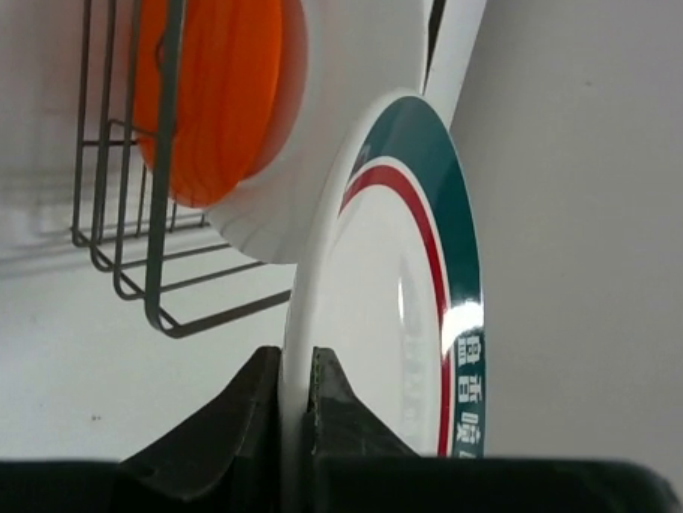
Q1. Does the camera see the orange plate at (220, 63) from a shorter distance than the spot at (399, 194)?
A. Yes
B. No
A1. B

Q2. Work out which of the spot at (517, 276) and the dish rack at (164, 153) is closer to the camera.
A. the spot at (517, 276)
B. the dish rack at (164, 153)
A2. B

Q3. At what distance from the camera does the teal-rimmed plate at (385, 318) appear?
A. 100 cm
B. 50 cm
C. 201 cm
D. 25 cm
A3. D

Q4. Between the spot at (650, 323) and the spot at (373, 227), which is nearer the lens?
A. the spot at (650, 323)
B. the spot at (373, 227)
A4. B

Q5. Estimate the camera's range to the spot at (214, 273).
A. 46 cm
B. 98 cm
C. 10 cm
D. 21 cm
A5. A

